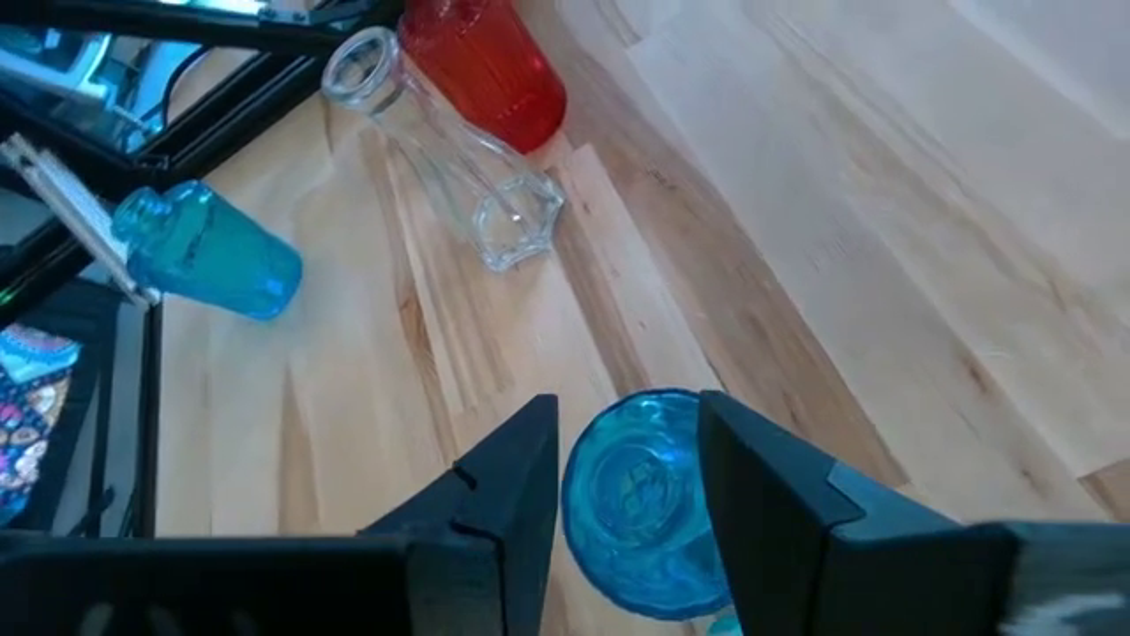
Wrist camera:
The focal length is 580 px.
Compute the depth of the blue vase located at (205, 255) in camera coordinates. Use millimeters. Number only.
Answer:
341
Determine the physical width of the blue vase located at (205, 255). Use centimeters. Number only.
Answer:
6.4
